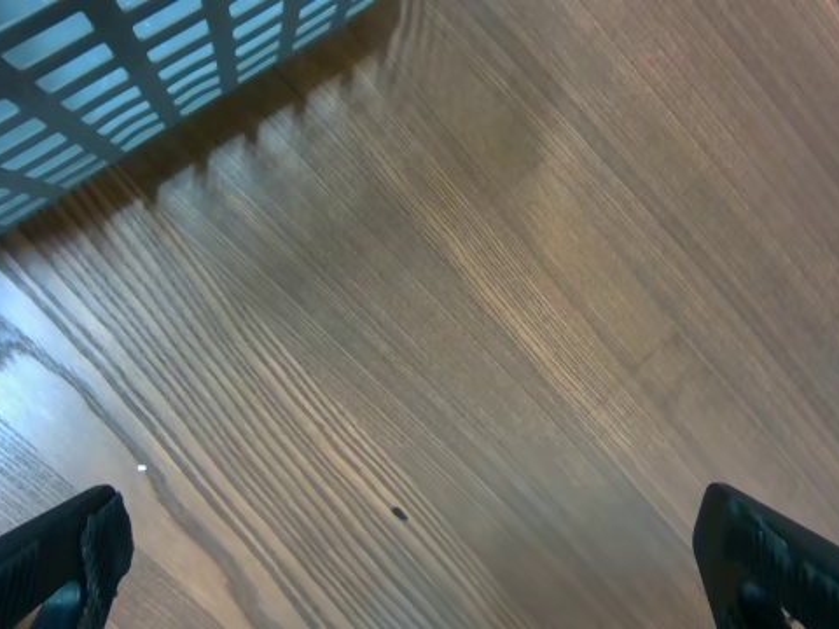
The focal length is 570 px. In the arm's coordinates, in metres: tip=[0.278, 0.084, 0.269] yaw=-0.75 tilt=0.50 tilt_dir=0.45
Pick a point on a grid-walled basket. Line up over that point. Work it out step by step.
Grid-walled basket: at (14, 89)
Spot straight below the gripper: (325, 368)
Gap right in the image ~ -0.110 m
Gap up in the image ~ 0.104 m
Image right, in the arm's axes = (cos(yaw), sin(yaw)) = (cos(-0.75), sin(-0.75)) = (0.732, -0.682)
Image up, in the arm's axes = (-sin(yaw), cos(yaw)) = (0.682, 0.732)
Move = gap right * image right + gap up * image up = -0.110 * (0.732, -0.682) + 0.104 * (0.682, 0.732) = (-0.010, 0.151) m
New position = tip + move = (0.278, 0.084) + (-0.010, 0.151) = (0.268, 0.235) m
Distance to move = sqrt((-0.010)**2 + 0.151**2) = 0.151 m
Lined up before the move (within 0.02 m)? 0.151 >= 0.02, so no
